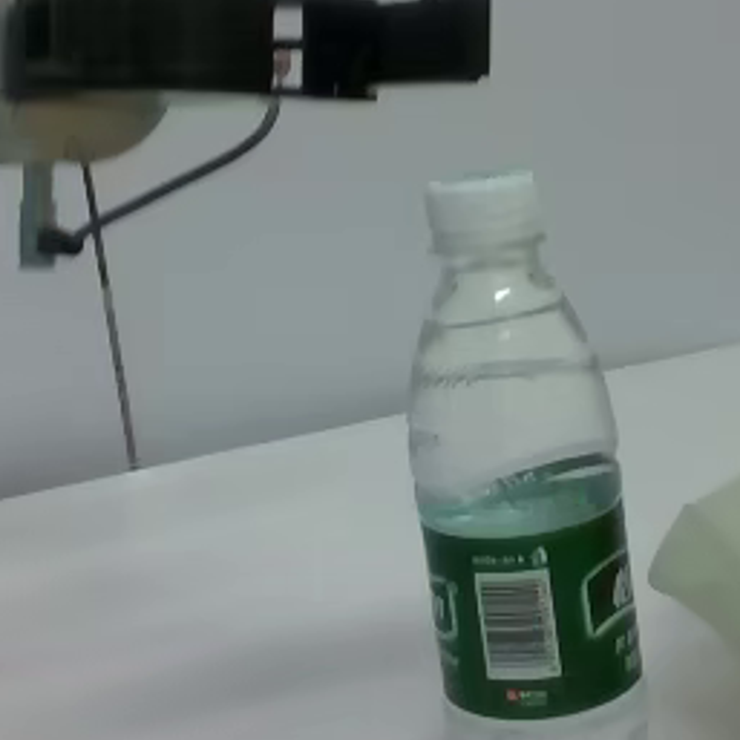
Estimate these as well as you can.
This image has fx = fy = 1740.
The cap at [482, 211] or the bottle: which is more compact in the real world?
a: the bottle
b: the cap
=> b
can you tell me if the cap at [482, 211] is down or up from the bottle in the picture?
a: down
b: up
=> b
